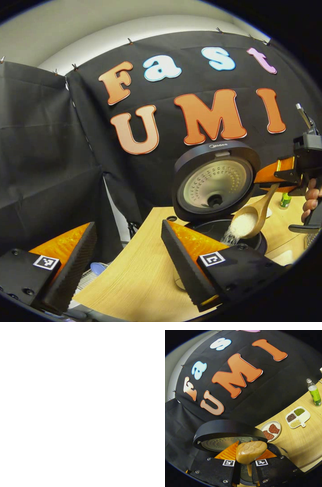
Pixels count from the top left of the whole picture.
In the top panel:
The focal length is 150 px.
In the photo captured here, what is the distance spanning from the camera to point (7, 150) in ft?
1.105

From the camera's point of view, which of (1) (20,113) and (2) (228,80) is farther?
(2) (228,80)

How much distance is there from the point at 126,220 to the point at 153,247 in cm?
71.0

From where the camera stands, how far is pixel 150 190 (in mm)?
988

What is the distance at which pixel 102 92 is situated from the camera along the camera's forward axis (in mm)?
837

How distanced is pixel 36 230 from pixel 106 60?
1312 mm

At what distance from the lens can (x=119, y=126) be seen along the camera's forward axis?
34.67 inches

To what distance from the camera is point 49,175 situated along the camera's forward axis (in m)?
0.550

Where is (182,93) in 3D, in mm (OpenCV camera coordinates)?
(144, -420, 718)

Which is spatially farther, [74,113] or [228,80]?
[74,113]

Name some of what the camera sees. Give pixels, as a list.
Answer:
- table [132,281]

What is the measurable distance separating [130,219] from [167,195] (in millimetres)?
450

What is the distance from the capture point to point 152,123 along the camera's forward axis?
81.4 cm

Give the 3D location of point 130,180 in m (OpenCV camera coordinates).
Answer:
(-0.230, 0.171, 1.042)

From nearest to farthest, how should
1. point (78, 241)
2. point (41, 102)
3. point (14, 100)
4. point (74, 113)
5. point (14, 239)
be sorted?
point (78, 241) → point (14, 239) → point (14, 100) → point (41, 102) → point (74, 113)

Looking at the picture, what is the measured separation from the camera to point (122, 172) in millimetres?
1008

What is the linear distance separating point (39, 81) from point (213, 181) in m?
1.153

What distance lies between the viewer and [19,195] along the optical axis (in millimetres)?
355
